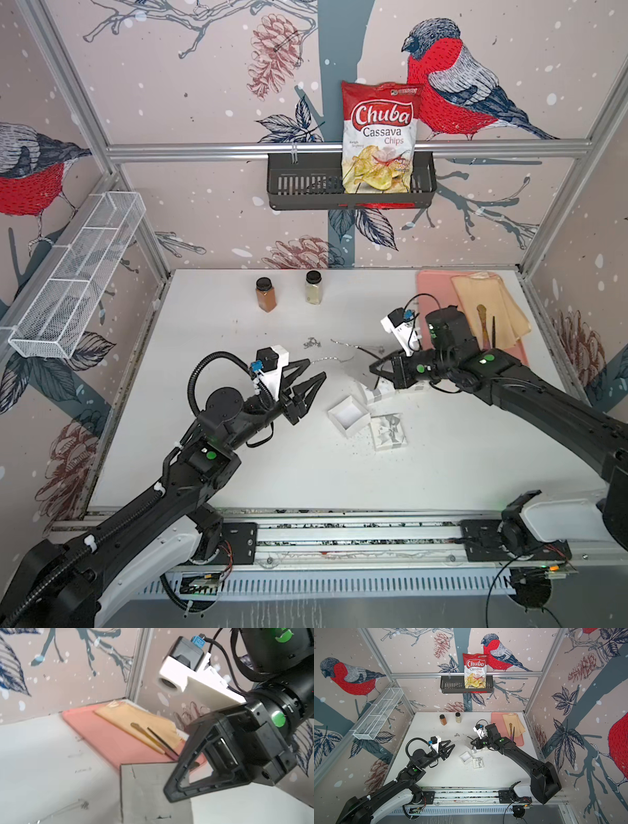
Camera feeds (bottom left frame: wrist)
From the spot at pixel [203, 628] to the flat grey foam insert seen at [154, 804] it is 67.0 centimetres.
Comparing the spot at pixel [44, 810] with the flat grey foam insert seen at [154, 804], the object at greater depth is the spot at pixel [44, 810].
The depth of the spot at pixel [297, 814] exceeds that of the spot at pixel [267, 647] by 35.0 centimetres.
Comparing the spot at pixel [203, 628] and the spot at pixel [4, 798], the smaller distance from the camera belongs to the spot at pixel [4, 798].
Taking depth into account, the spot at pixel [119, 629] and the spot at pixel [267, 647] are 64.8 centimetres apart.
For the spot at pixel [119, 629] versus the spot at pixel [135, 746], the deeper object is the spot at pixel [119, 629].
